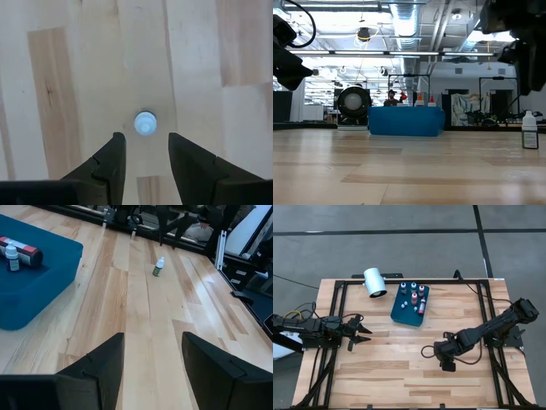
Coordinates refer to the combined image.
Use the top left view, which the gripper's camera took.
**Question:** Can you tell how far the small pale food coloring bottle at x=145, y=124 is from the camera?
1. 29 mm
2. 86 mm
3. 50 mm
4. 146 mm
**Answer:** 4. 146 mm

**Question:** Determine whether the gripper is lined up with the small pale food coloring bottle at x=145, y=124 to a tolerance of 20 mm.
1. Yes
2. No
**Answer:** 1. Yes

